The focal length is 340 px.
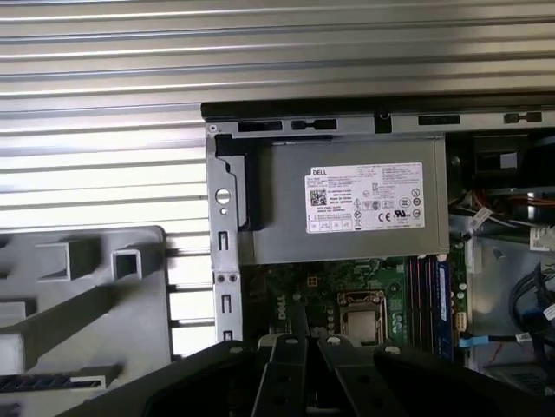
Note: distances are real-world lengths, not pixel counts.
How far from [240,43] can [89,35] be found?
164 mm

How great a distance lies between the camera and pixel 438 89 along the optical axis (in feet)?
1.228

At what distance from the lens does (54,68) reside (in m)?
0.369

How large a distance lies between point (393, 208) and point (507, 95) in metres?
0.269

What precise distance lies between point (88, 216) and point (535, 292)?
0.507 metres

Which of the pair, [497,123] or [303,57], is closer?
[497,123]

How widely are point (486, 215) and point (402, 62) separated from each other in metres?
0.184

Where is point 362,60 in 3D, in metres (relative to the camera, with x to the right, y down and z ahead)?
(0.092, -0.166, 0.372)

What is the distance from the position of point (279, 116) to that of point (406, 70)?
23.5cm

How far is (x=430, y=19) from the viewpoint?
0.372 m

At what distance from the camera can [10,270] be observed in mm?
365

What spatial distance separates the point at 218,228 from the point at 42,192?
27.9 cm

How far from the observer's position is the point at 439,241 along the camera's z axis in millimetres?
225

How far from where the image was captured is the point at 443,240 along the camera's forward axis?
0.738 feet

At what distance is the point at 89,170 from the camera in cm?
37.2

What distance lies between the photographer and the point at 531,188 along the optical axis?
27.4cm

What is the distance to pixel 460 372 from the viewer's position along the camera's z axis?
0.307 ft

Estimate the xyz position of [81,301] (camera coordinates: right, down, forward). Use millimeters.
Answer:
(-187, 85, 322)

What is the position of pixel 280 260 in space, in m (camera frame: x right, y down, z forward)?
(0.002, 0.031, 0.222)

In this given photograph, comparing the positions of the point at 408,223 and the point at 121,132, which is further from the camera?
the point at 121,132
